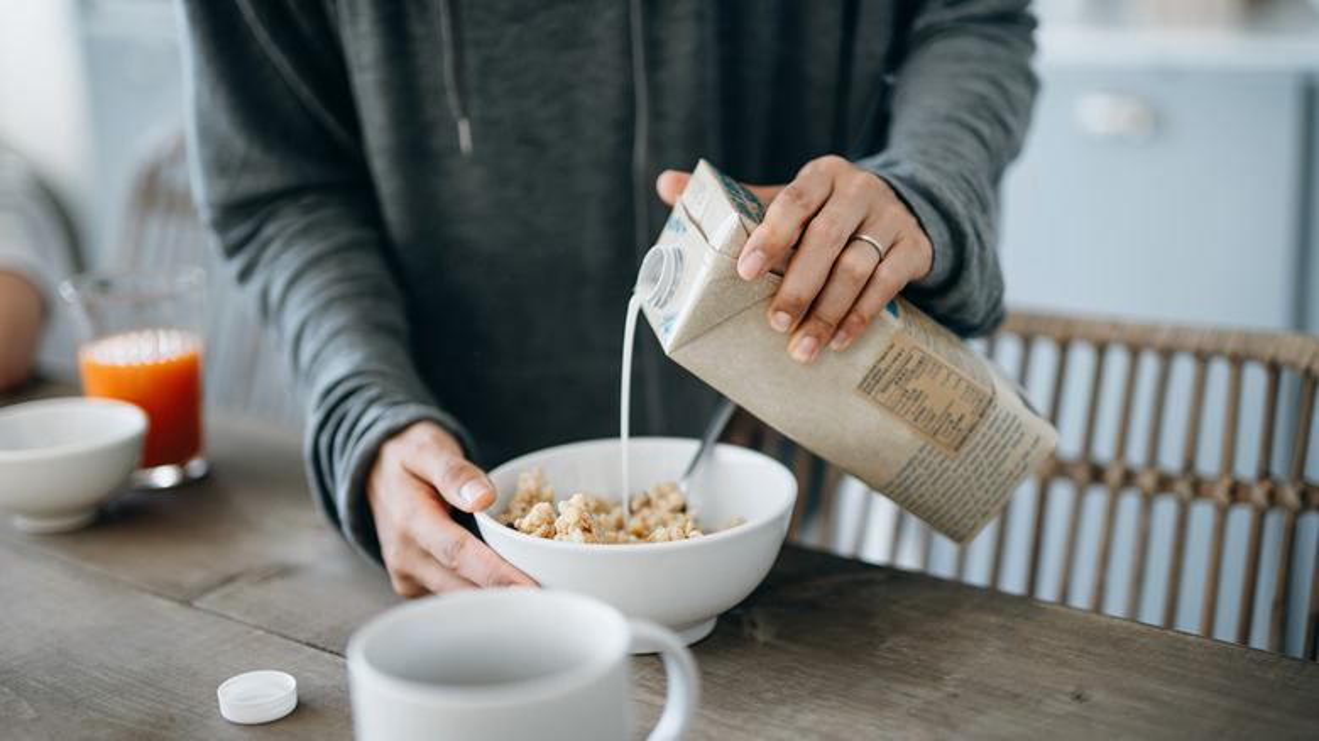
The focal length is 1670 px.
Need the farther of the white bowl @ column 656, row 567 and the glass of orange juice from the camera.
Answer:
glass of orange juice
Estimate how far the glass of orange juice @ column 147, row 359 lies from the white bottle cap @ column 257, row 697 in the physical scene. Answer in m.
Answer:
0.370
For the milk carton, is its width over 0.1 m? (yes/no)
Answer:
no
